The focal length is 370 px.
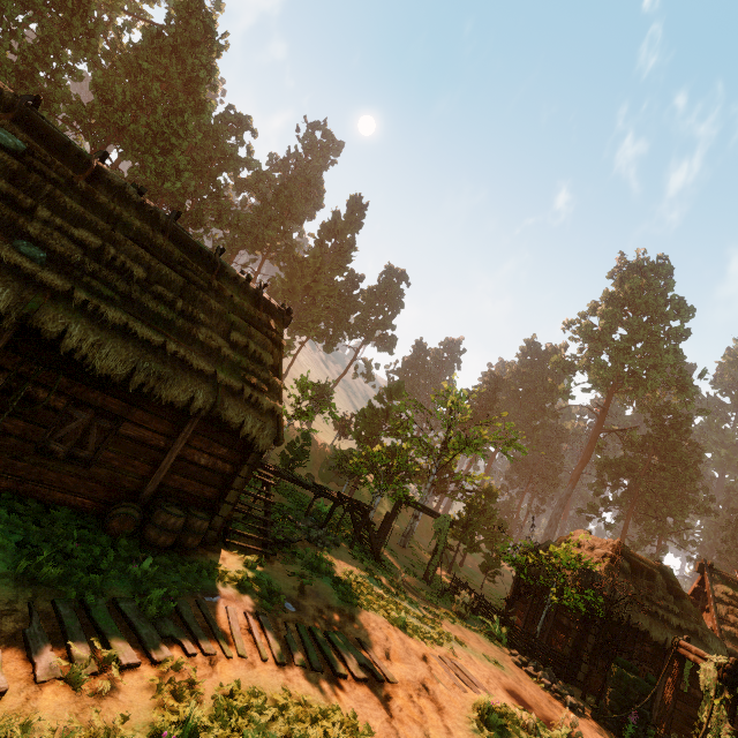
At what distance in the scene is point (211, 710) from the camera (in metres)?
4.89

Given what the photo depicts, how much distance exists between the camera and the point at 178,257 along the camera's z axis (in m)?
11.2

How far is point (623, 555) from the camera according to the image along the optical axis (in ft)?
59.2

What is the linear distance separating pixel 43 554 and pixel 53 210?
744cm

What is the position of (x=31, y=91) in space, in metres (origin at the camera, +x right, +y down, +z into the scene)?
(-22.57, -18.55, 24.69)

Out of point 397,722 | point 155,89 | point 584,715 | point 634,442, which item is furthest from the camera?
point 634,442

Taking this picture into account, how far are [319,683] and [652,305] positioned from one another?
2620 inches

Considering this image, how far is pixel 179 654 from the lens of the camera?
559 cm

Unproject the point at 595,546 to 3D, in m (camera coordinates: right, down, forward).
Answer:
(11.72, 9.16, 19.09)

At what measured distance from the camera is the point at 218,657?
596cm

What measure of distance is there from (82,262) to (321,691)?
10.0 meters

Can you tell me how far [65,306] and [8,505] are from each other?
3.98 meters

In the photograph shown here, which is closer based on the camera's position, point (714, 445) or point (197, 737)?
point (197, 737)

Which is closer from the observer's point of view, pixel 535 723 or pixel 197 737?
pixel 197 737

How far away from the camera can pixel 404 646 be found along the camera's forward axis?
9.48 m

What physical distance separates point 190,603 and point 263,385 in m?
5.65

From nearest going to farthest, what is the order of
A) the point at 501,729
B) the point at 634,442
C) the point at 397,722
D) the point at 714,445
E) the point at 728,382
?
the point at 397,722, the point at 501,729, the point at 634,442, the point at 714,445, the point at 728,382

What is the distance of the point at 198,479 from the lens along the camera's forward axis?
9.79m

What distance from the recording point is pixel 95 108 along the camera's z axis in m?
30.5

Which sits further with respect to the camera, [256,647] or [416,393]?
[416,393]

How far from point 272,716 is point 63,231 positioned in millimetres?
10363

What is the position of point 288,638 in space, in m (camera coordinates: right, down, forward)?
(-1.64, 5.51, 7.55)

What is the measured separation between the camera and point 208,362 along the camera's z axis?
32.7 ft
